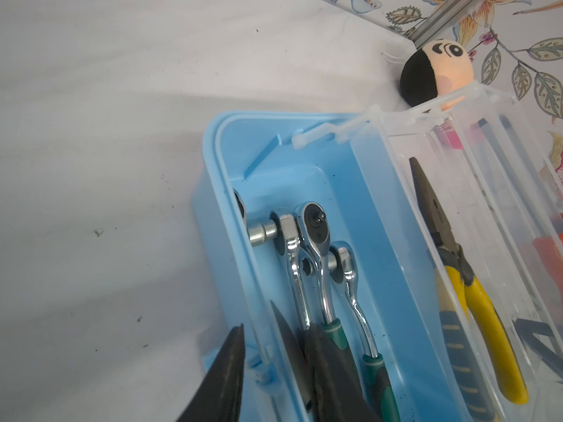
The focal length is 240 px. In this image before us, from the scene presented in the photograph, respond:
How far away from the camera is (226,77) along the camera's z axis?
0.713 feet

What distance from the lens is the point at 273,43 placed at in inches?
10.57

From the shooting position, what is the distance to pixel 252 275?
0.335 feet

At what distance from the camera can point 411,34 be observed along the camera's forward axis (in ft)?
1.877

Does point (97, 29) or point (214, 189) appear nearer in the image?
point (214, 189)

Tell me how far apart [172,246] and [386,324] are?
20.1 centimetres

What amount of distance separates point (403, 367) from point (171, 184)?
246mm

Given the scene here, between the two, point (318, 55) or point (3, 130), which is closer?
point (3, 130)

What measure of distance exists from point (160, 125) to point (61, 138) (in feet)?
0.188

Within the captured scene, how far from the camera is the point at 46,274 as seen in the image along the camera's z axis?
11.9cm

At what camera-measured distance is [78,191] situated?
13.5cm

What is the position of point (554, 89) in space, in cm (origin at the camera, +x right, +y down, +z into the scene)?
(50.0, -20.8, 43.6)

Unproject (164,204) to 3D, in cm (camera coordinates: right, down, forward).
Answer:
(-7.8, -0.4, 15.8)

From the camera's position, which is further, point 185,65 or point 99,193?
point 185,65

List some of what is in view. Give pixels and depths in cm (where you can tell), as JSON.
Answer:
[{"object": "ratchets", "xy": [320, 256], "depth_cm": 18.0}, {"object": "blue box", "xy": [221, 204], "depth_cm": 10.5}, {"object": "open clear lid", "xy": [381, 200]}]

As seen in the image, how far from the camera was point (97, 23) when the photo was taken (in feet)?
0.552

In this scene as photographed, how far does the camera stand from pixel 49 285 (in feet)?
0.389

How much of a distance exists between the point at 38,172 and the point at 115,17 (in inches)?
5.12
